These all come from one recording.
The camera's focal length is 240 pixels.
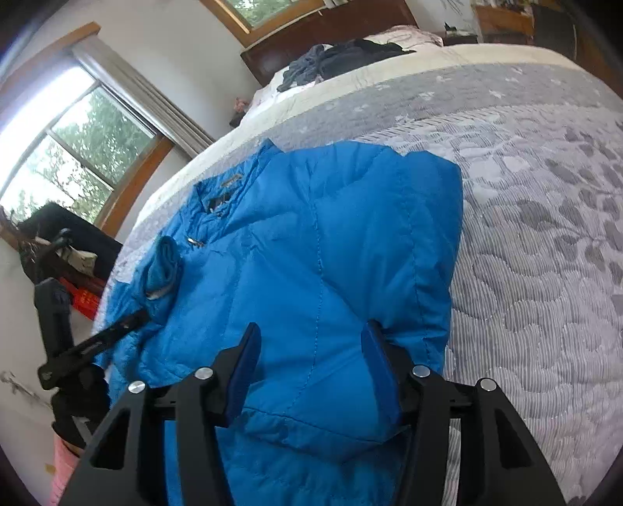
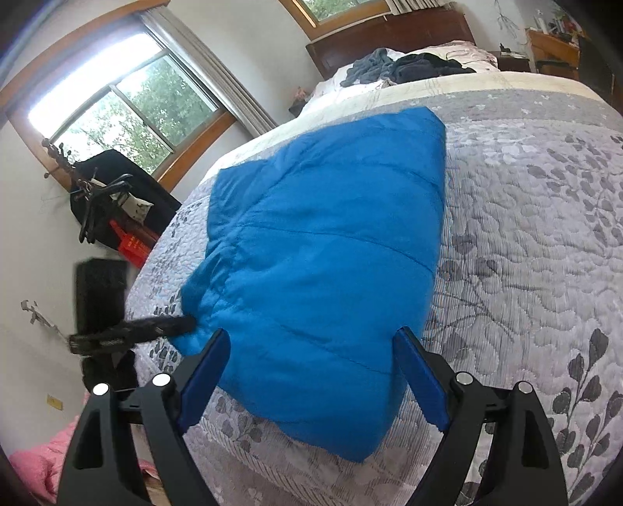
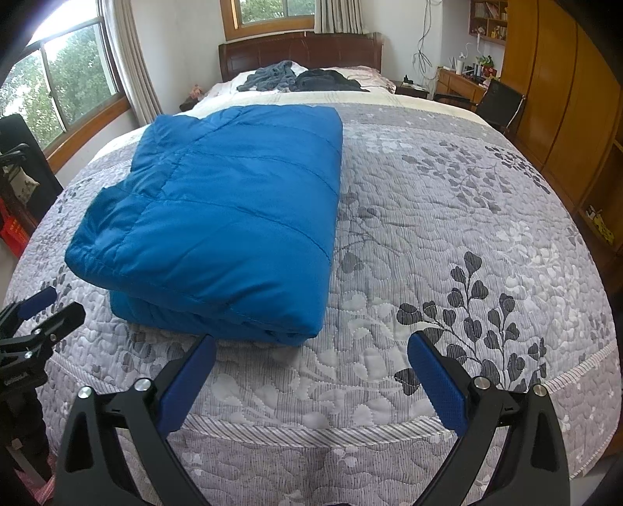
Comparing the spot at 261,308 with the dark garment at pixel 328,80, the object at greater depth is the dark garment at pixel 328,80.
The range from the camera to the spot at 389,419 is 15.7 cm.
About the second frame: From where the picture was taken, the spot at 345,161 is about 17.7 cm away.
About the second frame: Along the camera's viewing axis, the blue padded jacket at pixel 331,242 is 14.7 cm out.
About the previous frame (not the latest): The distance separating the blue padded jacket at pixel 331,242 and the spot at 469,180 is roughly 21.2 cm.
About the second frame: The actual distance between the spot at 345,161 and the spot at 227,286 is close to 13.3 cm.
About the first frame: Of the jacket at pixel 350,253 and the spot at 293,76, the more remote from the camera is the spot at 293,76.
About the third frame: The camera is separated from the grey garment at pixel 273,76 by 177.6 cm.
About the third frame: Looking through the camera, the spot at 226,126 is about 20.7 cm away.
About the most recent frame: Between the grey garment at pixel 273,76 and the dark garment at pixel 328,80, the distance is 166.2 cm.
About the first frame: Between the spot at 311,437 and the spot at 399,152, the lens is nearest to the spot at 311,437.
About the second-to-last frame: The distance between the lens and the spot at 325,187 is 17.0 cm.
